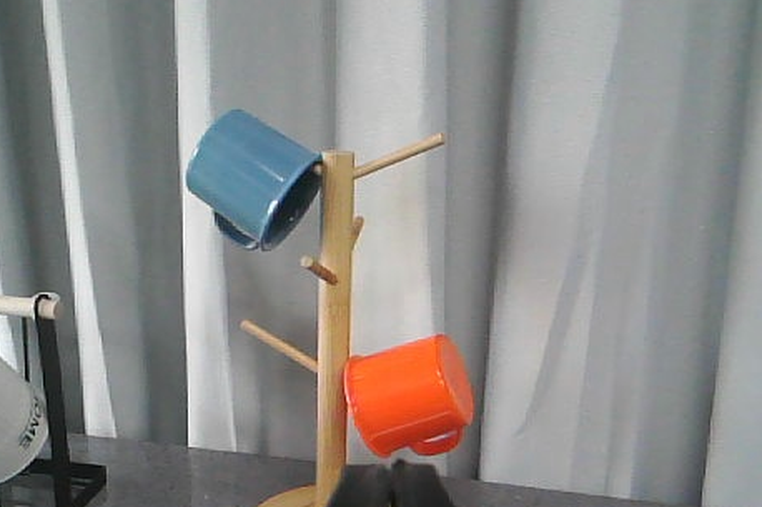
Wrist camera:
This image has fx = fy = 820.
Operator: From this photo, how wide is the blue mug seen at column 260, row 183 in cm?
Robot: 8.2 centimeters
